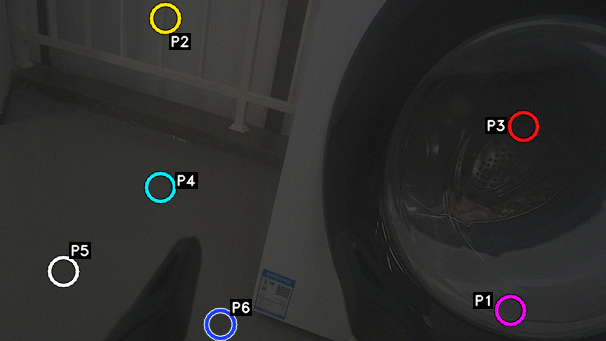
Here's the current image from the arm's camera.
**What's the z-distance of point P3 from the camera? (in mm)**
493 mm

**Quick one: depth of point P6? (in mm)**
644 mm

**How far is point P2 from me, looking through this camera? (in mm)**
1290 mm

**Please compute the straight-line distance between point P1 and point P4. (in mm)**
920 mm

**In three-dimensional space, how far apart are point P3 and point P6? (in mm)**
598 mm

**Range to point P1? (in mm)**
546 mm

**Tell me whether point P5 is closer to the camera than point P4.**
Yes

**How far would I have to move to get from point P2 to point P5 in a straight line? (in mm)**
1004 mm

